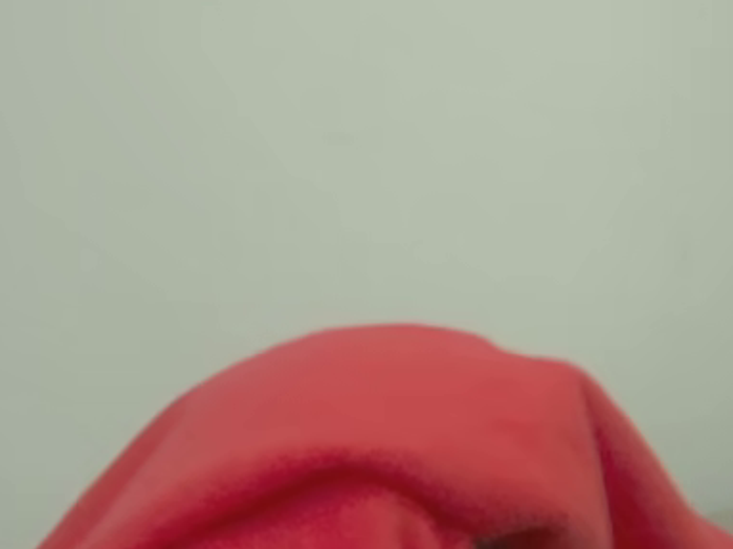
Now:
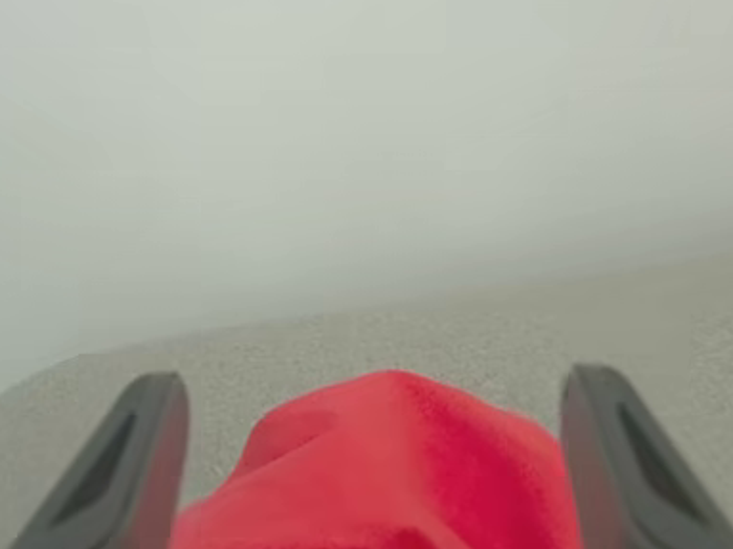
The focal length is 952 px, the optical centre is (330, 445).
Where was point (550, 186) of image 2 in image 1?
out of view
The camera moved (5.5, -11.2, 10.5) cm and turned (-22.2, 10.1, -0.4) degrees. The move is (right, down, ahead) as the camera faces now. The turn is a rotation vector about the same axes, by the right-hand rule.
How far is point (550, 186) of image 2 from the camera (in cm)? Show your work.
Match in image 1: out of view, so can't triangulate
Estimated depth ≈ 72.8 cm
